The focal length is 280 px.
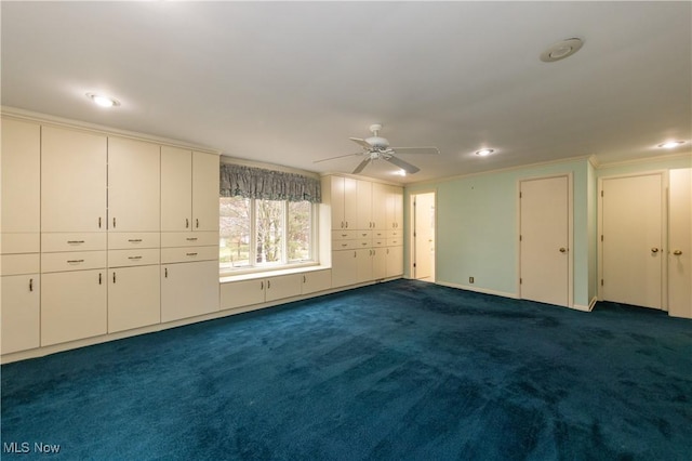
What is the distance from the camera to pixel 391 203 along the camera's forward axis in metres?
6.61

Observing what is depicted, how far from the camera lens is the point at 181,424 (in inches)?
71.7

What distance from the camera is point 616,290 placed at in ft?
15.3

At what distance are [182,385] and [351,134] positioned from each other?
9.67 ft

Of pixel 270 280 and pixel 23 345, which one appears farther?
pixel 270 280

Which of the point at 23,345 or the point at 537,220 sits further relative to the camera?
the point at 537,220

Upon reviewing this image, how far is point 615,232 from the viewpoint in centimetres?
466

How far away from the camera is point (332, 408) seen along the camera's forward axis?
1993mm

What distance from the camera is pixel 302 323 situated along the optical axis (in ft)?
12.3

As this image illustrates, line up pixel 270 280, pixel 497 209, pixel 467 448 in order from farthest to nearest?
pixel 497 209 > pixel 270 280 > pixel 467 448

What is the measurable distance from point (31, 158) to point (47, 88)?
94 centimetres

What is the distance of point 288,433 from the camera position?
175 cm

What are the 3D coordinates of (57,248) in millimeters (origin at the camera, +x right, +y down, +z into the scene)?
(-2957, 183, 2834)

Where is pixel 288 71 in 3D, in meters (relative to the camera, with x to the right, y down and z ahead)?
(-0.41, -1.13, 1.96)

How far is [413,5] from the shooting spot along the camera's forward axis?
4.56ft

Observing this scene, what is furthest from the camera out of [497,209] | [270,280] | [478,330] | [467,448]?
[497,209]

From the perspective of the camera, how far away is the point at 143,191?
3.32 meters

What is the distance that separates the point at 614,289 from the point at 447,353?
3981mm

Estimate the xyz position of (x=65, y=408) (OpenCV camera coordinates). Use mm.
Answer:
(-2012, 1275, 1980)

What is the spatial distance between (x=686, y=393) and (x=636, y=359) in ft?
1.89

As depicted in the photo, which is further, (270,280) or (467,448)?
(270,280)

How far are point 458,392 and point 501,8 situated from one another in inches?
99.6

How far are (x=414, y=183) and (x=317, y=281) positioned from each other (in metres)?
3.38
